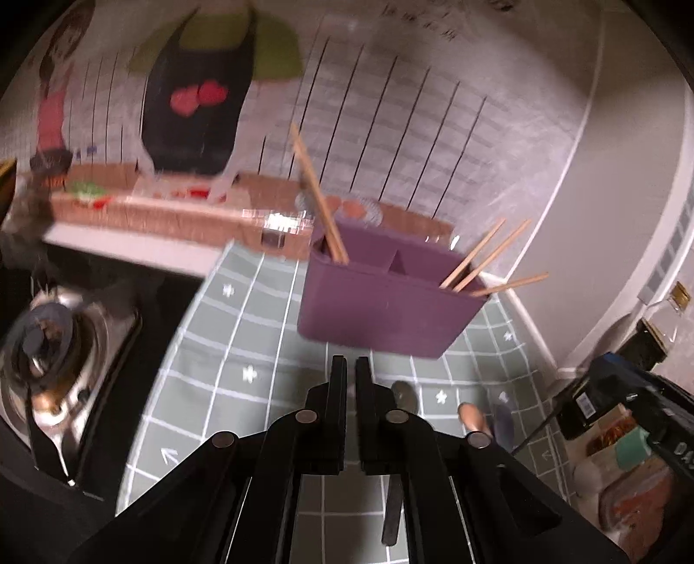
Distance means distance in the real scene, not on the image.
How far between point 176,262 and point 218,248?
0.068m

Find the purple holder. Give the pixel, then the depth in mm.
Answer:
(381, 313), 253 mm

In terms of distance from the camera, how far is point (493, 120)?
25.6 cm

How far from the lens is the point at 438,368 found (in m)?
0.299

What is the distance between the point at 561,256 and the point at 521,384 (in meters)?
0.197

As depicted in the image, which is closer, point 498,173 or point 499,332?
point 498,173

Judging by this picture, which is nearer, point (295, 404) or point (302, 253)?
point (295, 404)

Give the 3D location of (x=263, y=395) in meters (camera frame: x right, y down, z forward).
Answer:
(-0.075, 0.090, 0.214)

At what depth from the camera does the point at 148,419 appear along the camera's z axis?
0.152m

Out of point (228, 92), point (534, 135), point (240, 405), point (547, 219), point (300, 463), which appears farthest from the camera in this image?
point (547, 219)

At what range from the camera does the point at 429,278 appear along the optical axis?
0.315 m

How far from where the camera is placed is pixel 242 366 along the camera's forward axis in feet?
0.751

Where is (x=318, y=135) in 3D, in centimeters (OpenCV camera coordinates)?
(-3.5, -18.9, 27.8)

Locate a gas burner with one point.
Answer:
[48, 334]

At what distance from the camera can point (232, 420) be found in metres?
0.188

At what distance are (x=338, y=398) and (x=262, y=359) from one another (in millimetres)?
175

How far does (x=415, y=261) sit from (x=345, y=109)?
201 mm

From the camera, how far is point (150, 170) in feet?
0.916

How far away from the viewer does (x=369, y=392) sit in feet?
0.316
